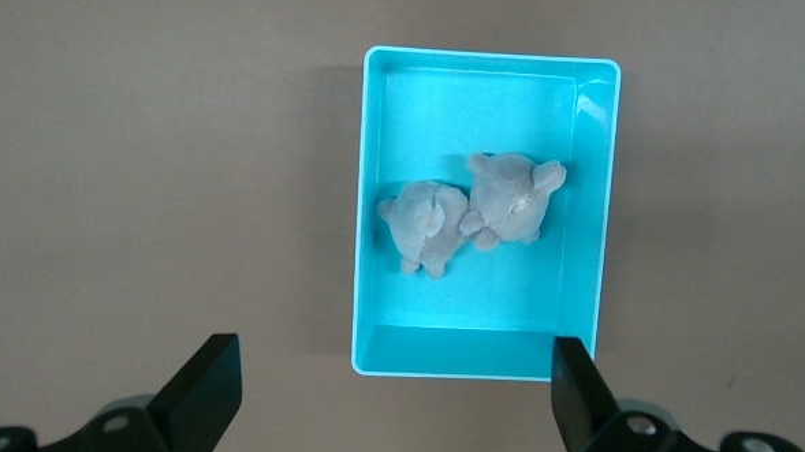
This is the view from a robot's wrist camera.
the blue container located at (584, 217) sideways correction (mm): 176 right
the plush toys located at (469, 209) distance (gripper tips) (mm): 401
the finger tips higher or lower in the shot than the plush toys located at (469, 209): lower
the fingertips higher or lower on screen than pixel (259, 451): higher
